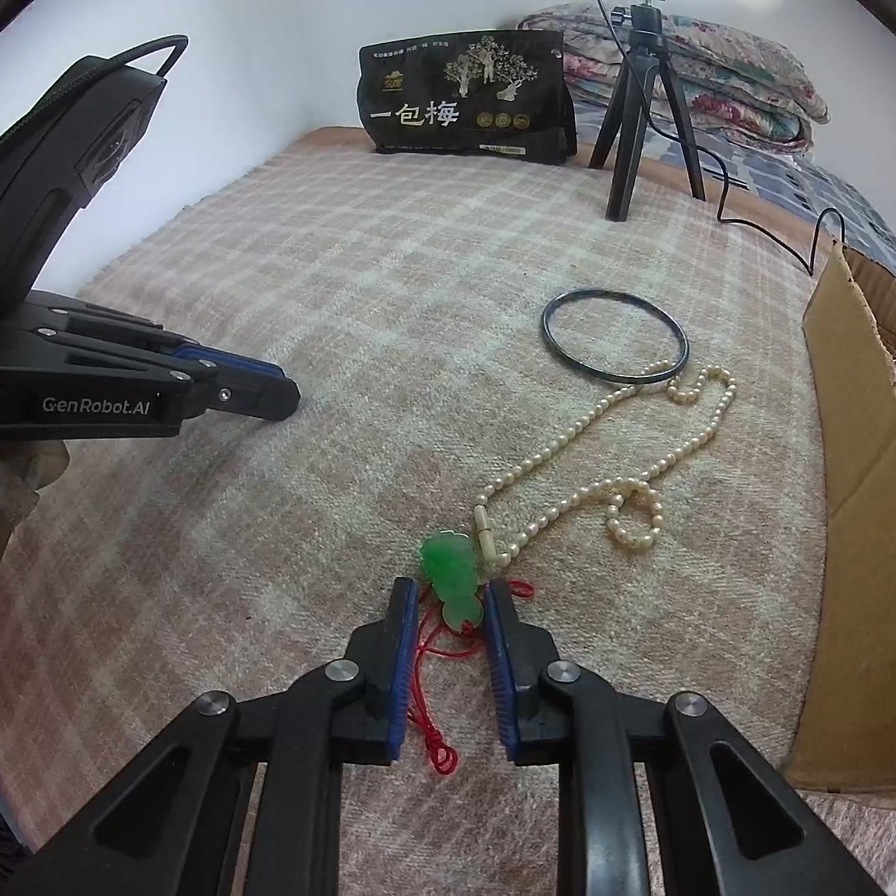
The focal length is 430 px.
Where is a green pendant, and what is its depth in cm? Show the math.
Location: (446, 555)
Edge pixels: (442, 532), (461, 628)
Size in the image = √((461 − 442)² + (628 − 532)²) = 98 px
Real size ≈ 3.0 cm
Depth = focal length × real size / size in the image = 430 × 3.0 / 98 = 13.2 cm
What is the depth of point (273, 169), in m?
0.406
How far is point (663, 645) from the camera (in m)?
0.106
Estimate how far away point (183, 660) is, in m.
0.118
